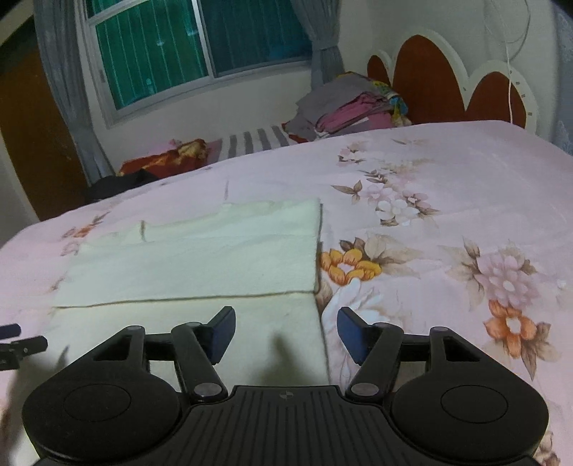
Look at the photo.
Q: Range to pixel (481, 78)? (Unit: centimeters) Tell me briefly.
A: From the viewpoint of this photo, pixel (481, 78) is 67.2 centimeters away.
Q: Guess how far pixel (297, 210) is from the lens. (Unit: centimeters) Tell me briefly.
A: The camera is separated from pixel (297, 210) by 34.6 centimeters.
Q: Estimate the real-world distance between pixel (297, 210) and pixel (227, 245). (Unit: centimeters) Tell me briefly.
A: The direct distance between pixel (297, 210) and pixel (227, 245) works out to 10.1 centimeters.
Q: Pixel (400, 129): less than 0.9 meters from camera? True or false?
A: true
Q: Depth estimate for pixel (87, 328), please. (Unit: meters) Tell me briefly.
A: From the viewpoint of this photo, pixel (87, 328) is 0.237 meters away.
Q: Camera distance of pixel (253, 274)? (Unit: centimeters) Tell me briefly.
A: From the viewpoint of this photo, pixel (253, 274) is 26.7 centimeters away.
